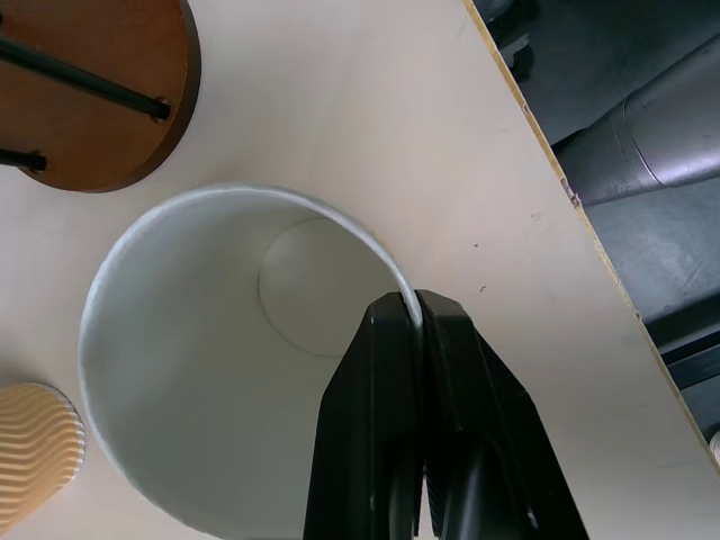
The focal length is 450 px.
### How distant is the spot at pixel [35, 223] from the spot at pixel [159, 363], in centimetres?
16.3

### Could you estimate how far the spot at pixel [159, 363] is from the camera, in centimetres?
10.4

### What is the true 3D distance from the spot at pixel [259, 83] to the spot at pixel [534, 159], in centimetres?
11.4

